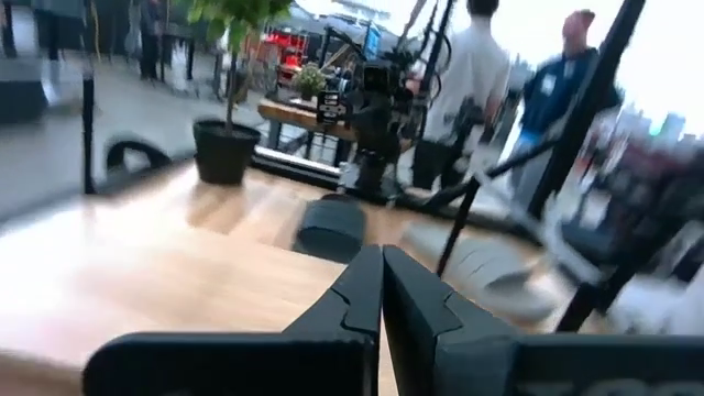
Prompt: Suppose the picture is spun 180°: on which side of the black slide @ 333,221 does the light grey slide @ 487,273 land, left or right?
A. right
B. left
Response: B. left

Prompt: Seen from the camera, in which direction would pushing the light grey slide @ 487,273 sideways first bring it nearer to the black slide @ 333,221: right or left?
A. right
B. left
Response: B. left

